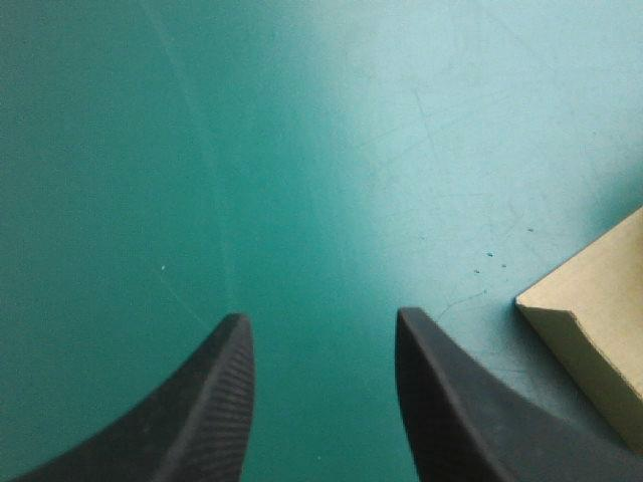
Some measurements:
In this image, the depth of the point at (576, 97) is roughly 321 mm.
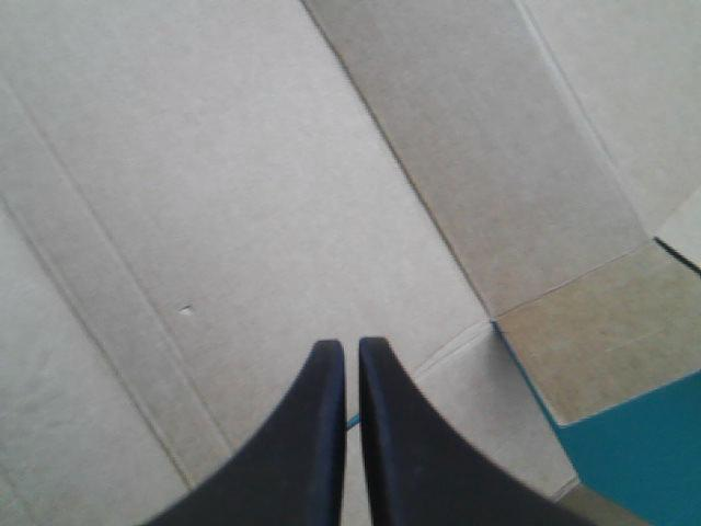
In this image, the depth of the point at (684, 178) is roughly 350 mm.
